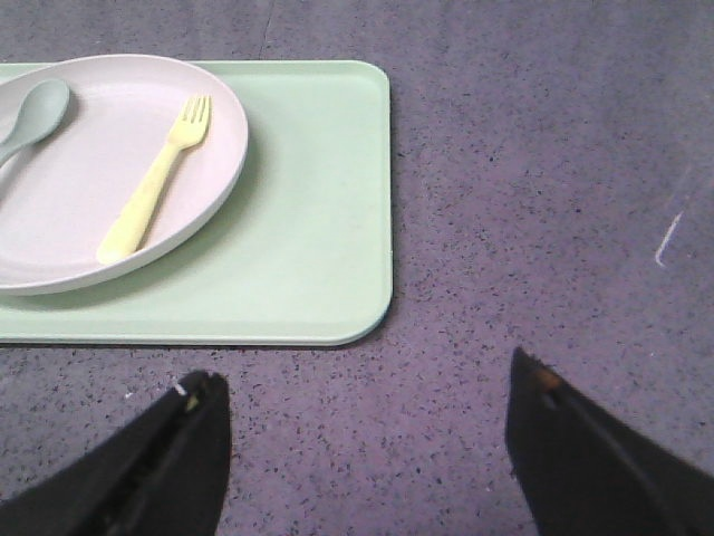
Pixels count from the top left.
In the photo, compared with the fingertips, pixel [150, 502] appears lower.
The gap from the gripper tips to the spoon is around 40.2 cm.
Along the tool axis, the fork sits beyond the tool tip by 22.0 cm.
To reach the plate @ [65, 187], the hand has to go left.
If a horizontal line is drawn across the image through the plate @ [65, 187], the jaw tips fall below it.
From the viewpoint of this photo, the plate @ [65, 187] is 37.5 cm away.
